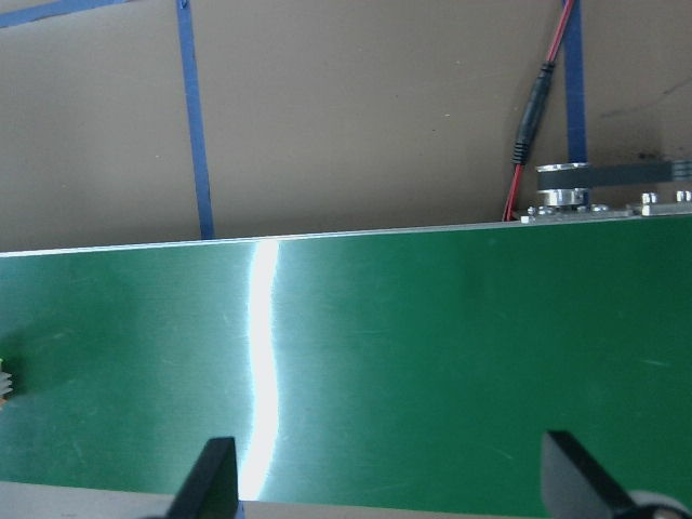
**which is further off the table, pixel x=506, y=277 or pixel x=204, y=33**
pixel x=506, y=277

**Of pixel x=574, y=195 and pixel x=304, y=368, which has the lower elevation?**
pixel x=574, y=195

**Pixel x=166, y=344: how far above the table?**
7.0 cm

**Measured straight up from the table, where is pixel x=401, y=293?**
7.1 cm

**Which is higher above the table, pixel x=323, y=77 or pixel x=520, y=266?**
pixel x=520, y=266

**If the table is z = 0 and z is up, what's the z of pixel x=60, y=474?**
7.2 cm

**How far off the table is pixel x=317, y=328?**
7.0 cm

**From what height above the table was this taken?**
32.4 cm

